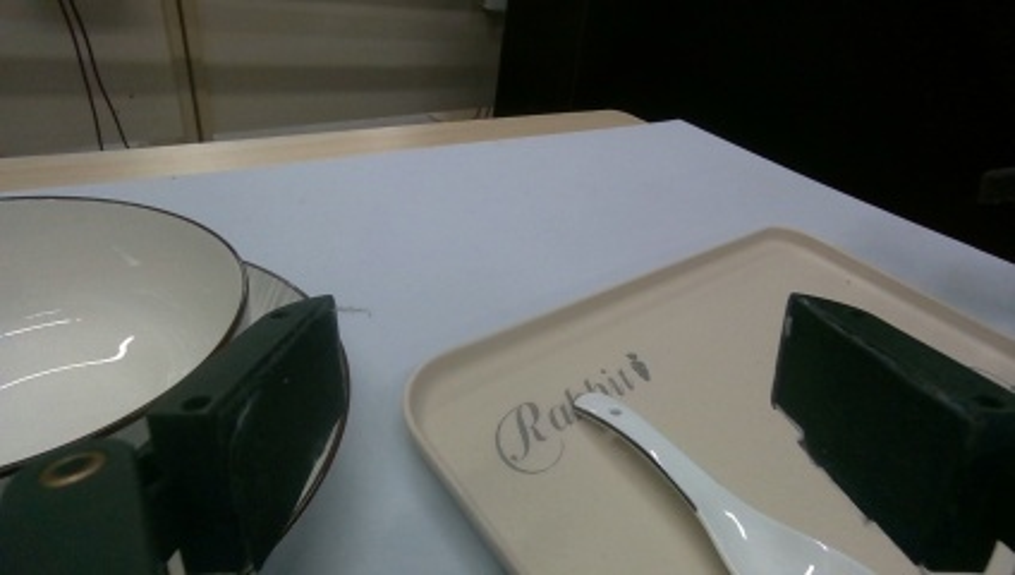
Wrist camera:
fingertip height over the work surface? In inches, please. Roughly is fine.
4

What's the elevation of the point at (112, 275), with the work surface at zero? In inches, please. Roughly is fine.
2

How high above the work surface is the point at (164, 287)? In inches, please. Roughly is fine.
2

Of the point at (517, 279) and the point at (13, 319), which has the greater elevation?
point at (13, 319)

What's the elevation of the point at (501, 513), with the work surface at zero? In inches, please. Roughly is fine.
0

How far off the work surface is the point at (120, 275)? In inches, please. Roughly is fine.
2

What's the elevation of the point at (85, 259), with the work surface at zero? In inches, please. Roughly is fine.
2

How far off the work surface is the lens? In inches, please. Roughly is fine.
7

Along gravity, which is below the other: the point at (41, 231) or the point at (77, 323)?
point at (77, 323)

